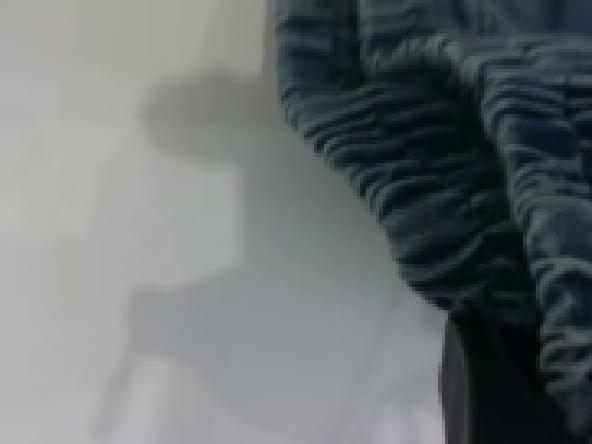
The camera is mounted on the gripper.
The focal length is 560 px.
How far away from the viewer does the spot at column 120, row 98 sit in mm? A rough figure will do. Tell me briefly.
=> Somewhere near 202 mm.
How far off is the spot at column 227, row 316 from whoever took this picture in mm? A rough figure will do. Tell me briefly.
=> That's 217 mm.
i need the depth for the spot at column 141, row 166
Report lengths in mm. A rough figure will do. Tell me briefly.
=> It's roughly 206 mm from the lens.
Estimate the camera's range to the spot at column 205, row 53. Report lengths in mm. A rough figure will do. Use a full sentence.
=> The camera is 203 mm from the spot at column 205, row 53.
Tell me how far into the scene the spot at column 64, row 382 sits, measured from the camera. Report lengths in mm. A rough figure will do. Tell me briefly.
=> Close to 214 mm.
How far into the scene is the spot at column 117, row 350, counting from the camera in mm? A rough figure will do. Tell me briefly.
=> 214 mm.
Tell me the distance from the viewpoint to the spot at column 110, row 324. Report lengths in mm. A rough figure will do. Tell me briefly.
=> Depth: 213 mm.
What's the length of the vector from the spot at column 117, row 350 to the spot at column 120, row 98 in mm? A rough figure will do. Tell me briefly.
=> The distance is about 93 mm.
